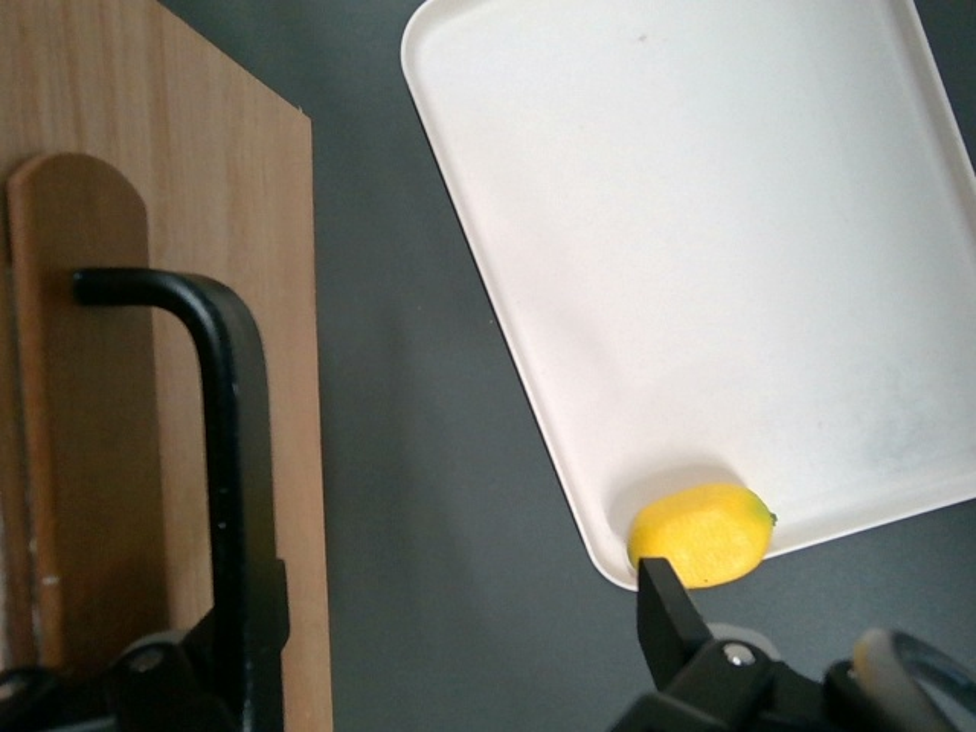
<question>Next, the distance between the tray located at (712, 197) and the yellow lemon located at (712, 526).
A. 18.8cm B. 10.1cm C. 34.9cm D. 64.8cm</question>
<answer>A.</answer>
<question>To pick up the yellow lemon, how wide is it across?
A. 2.1cm B. 3.4cm C. 5.3cm</question>
<answer>C.</answer>
<question>What's the real length of the yellow lemon, longest dimension?
A. 8.3cm B. 12.4cm</question>
<answer>A.</answer>
<question>What's the z-distance of the tray from the camera?
A. 34.2cm B. 20.5cm C. 12.2cm D. 57.3cm</question>
<answer>A.</answer>
